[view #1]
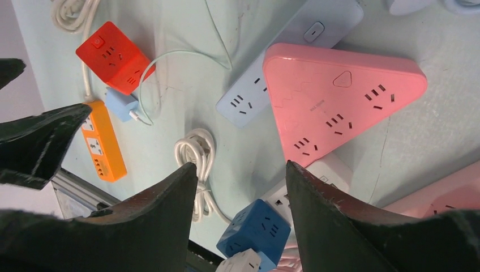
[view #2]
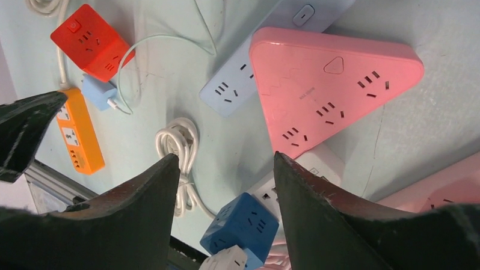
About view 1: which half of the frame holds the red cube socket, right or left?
Left.

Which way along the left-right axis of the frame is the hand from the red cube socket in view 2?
Right.

